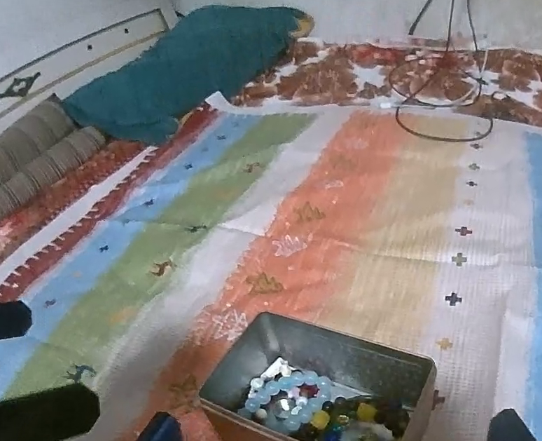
Compared with the metal tin at (322, 409), point (117, 309) is farther from the lens by sixteen centimetres.
The depth of point (68, 40) is one hundred three centimetres.
In this image, the depth of point (454, 307) is roughly thirty-seven centimetres.
Comparing how far point (334, 375) and point (26, 253) are from the camera, the nearer is point (334, 375).
Relative to the camera, point (297, 98) sits at a depth of ninety-two centimetres.
In this image, the depth of point (526, 389) is roughly twenty-eight centimetres.
The actual distance between point (117, 309) and the metal tin at (322, 409) is close to twenty-seven centimetres.
From point (454, 307) to point (297, 98) it is sixty-six centimetres.
